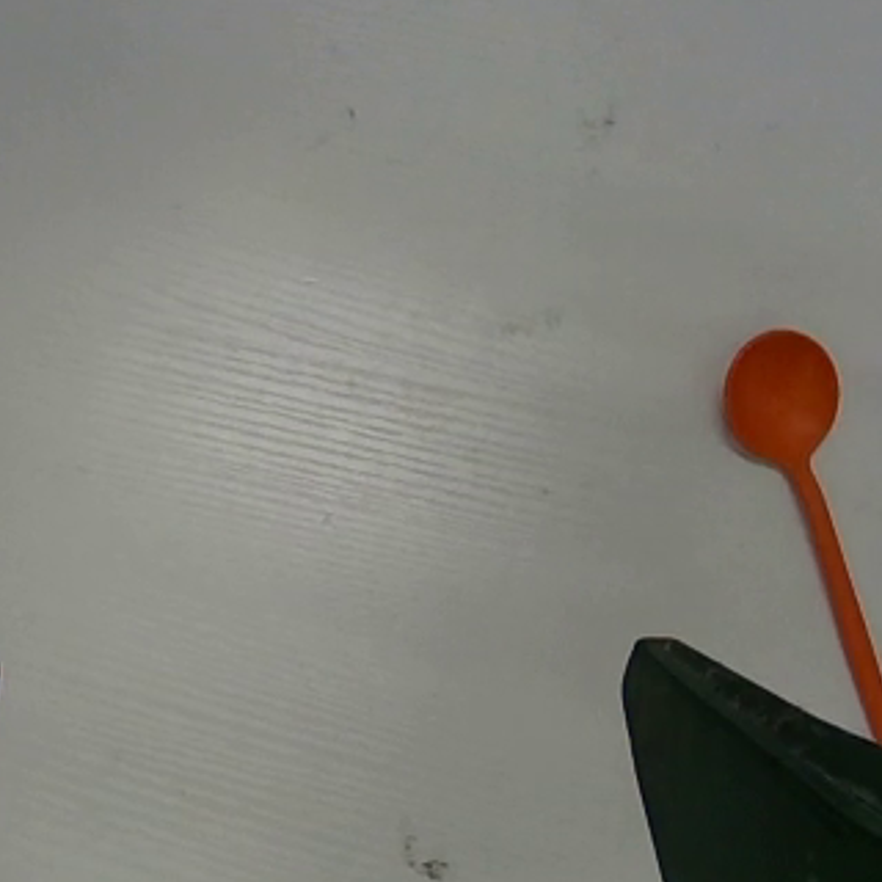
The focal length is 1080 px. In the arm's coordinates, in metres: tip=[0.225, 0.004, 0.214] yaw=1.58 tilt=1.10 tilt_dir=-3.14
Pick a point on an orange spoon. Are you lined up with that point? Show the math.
Orange spoon: pixel (784, 392)
Going straight down, the gripper lands at: (320, 725)
Gap right in the picture ≈ 0.153 m
Gap up in the picture ≈ 0.110 m
Picture right, in the arm's axes = (cos(yaw), sin(yaw)) = (cos(1.58), sin(1.58)) = (-0.009, 1.000)
Picture up, in the arm's axes = (-sin(yaw), cos(yaw)) = (-1.000, -0.009)
Move = gap right * picture right + gap up * picture up = 0.153 * (-0.009, 1.000) + 0.110 * (-1.000, -0.009) = (-0.111, 0.152) m
Goal = tip + move = (0.225, 0.004) + (-0.111, 0.152) = (0.114, 0.156) m
Length of the move = sqrt((-0.111)^2 + 0.152^2) = 0.188 m
Lined up (within 0.02 m)? 0.188 >= 0.02, so no
